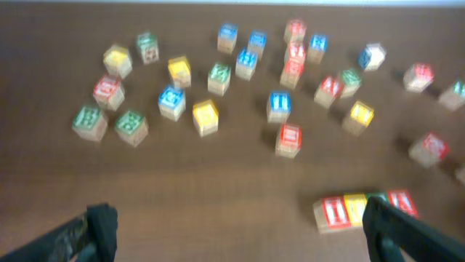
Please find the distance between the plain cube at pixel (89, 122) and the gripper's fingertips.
12.0in
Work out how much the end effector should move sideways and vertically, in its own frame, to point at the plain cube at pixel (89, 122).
left 7.8in, down 2.4in
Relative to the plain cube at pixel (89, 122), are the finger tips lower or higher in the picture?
lower
